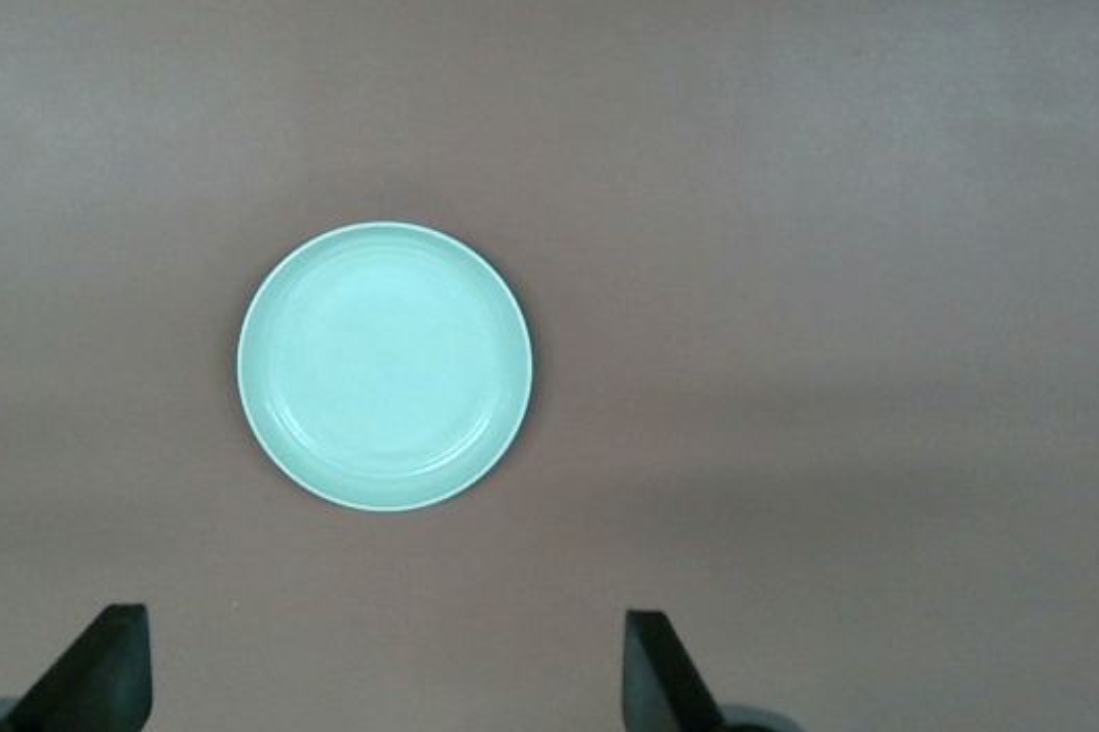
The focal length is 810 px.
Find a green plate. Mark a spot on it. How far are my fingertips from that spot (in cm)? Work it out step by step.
Where the fingertips would meet: at (394, 628), depth: about 16.4 cm
Green plate: at (384, 366), depth: about 56.3 cm
Forward = object depth - fingertip depth = 56.3 - 16.4 = 39.9 cm
Right of the fingertips: about -3.3 cm
Down from the fingertips: about -3.8 cm
Straight-line distance = sqrt(forward^2 + right^2 + down^2) = sqrt(39.9^2 + (-3.3)^2 + (-3.8)^2) = 40.2 cm
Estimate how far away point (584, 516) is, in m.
0.583
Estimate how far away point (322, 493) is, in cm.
55.7
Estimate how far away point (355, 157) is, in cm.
54.8
